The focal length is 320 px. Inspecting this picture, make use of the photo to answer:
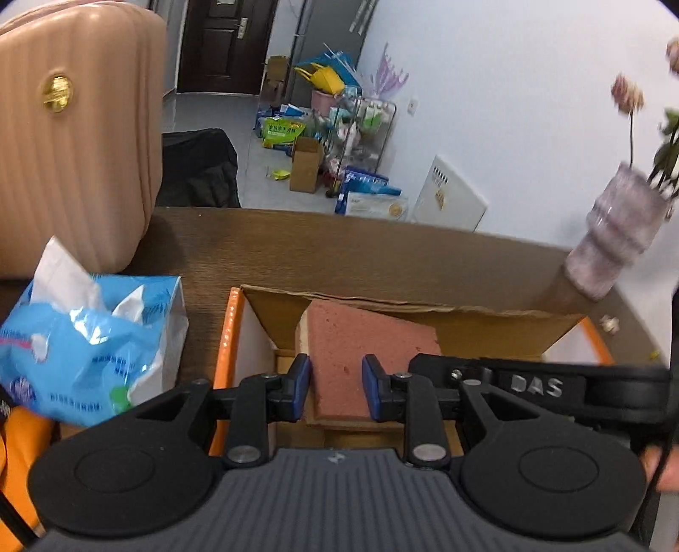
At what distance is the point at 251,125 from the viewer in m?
2.716

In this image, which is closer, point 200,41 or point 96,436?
point 96,436

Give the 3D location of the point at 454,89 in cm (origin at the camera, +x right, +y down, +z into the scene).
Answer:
(51.4, -86.0, 114.9)

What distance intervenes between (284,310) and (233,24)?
14.744ft

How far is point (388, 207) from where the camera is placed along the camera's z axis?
1.519 m

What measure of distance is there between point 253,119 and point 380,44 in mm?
1581

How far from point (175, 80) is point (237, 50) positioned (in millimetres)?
931

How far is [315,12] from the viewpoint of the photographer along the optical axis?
6.100 feet

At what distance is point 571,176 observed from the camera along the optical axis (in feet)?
2.215

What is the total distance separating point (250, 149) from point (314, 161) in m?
0.807

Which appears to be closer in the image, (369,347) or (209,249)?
(369,347)

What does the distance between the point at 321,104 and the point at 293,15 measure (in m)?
2.280

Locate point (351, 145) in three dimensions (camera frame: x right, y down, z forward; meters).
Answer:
(0.080, -0.835, 1.793)

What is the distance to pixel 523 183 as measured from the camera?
857 millimetres

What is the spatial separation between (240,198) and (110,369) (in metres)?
1.761

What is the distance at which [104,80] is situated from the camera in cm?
12.4

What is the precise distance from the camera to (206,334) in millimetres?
235

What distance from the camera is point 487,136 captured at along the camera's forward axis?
1001mm

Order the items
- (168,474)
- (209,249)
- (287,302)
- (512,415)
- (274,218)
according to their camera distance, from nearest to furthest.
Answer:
1. (168,474)
2. (512,415)
3. (287,302)
4. (209,249)
5. (274,218)

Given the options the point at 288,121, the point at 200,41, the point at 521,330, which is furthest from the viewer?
the point at 200,41

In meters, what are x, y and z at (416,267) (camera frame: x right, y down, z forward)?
(0.091, -0.019, 0.366)

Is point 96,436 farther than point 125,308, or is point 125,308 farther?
point 125,308

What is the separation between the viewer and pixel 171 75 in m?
3.045
